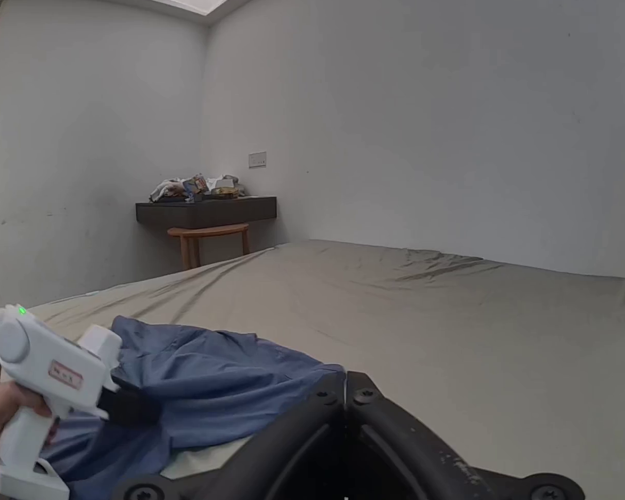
Point to a dark wall shelf, then give the depth in cm.
Answer: 207,213, 151.1 cm
Checking: how far is the spot at pixel 586,295 from my camera right now? (in cm)
Answer: around 65.2 cm
